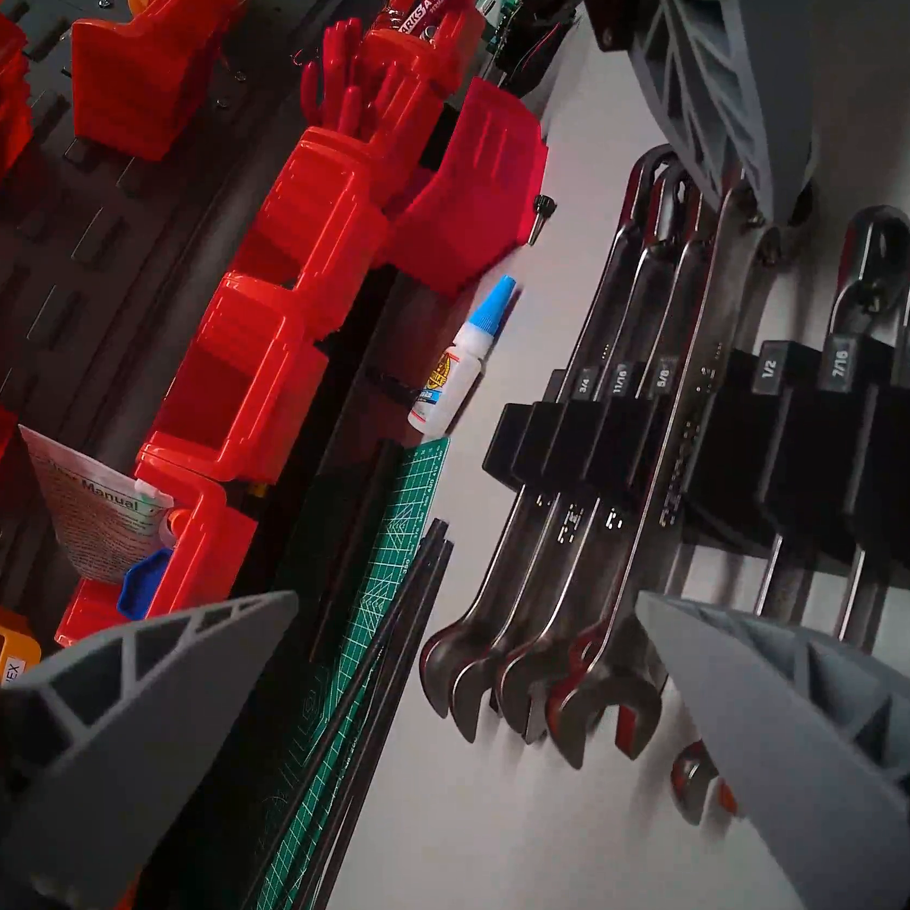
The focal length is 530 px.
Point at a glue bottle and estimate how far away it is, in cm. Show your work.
Location: (462, 363)
Opposite edges: (421, 432), (512, 278)
Size in the image = sqrt((512 - 421)**2 + (432 - 278)**2) = 179 px
Actual size ~ 11.0 cm
Depth = focal length * actual size / size in the image = 530 * 11.0 / 179 = 32.6 cm
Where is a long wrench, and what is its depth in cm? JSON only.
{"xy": [501, 587], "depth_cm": 18.5}
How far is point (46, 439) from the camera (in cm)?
26.8
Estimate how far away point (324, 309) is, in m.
0.304
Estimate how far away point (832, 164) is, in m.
0.165
